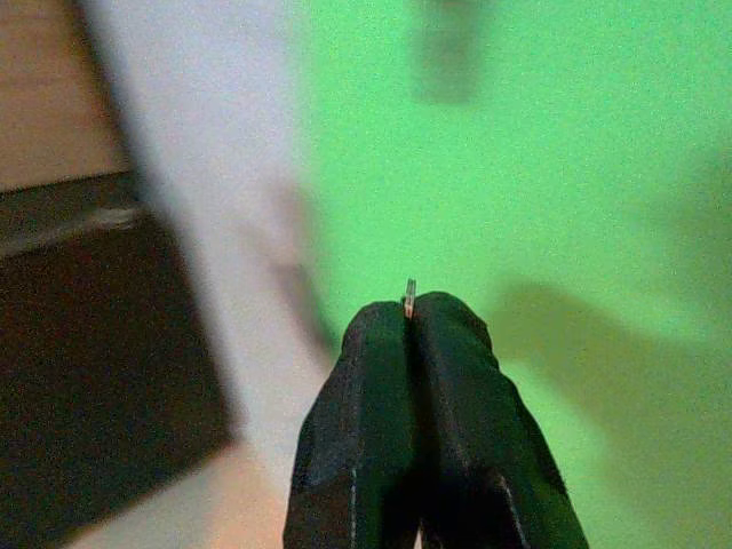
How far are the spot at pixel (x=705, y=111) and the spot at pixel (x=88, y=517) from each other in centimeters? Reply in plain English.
In the real scene, the spot at pixel (x=705, y=111) and the spot at pixel (x=88, y=517) are separated by 97.3 cm, point to point.
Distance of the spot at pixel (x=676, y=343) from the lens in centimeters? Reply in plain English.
Seen from the camera, the spot at pixel (x=676, y=343) lies at a depth of 11.8 cm.
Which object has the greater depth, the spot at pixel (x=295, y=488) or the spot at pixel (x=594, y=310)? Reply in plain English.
Comparing the spot at pixel (x=295, y=488) with the spot at pixel (x=594, y=310), the object at greater depth is the spot at pixel (x=594, y=310).
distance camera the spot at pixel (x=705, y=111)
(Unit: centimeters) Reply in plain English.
From the viewpoint of this photo, the spot at pixel (x=705, y=111) is 9.6 cm away.
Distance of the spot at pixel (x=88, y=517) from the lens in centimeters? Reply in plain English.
Along the camera's viewing axis, the spot at pixel (x=88, y=517) is 77.4 cm out.
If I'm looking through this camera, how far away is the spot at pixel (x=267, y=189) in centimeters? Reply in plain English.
The spot at pixel (x=267, y=189) has a depth from the camera of 30.3 cm.
